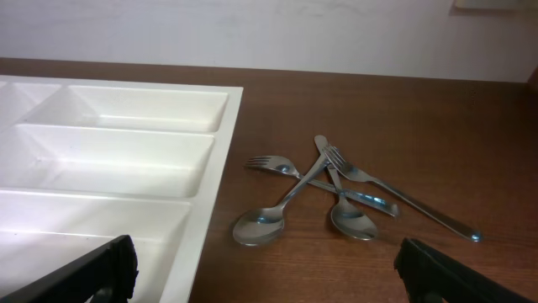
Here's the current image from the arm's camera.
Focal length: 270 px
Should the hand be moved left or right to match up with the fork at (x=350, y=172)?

To center on the fork at (x=350, y=172), the arm must translate right.

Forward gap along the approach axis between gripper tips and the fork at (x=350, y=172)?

Projected onto the approach axis, the distance from the fingertips to the fork at (x=350, y=172) comes to 22.7cm.

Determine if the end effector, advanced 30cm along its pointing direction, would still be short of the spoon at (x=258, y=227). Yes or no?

no

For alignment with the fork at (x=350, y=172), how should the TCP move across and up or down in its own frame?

To line the gripper up with the fork at (x=350, y=172) in its own frame, it should move 10.3cm to the right and 9.4cm down.

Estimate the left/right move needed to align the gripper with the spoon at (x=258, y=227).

The lateral move that lines the hand up with the spoon at (x=258, y=227) is 0.8cm to the left.

